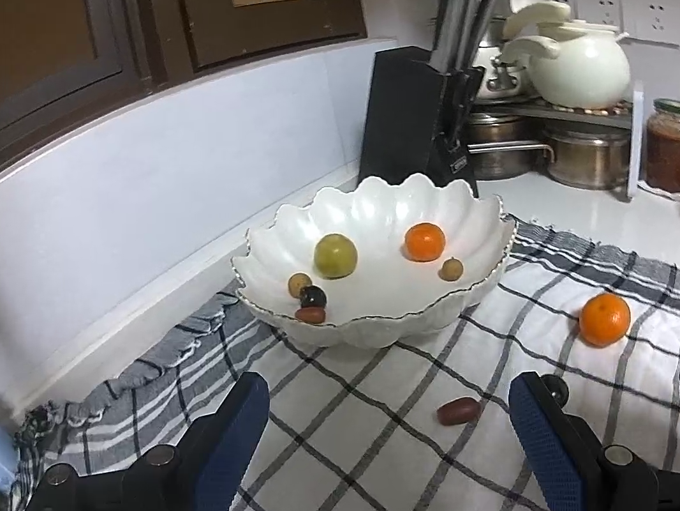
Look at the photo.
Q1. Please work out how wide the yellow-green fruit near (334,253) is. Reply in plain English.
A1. Best guess: 4.7 centimetres.

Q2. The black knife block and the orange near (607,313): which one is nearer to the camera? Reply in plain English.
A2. The orange, it seems.

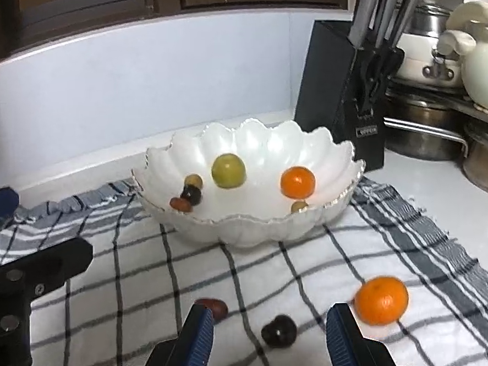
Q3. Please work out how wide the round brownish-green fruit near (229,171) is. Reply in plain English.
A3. Best guess: 4.8 centimetres.

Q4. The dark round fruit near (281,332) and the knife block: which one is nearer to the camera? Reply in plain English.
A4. The dark round fruit, it seems.

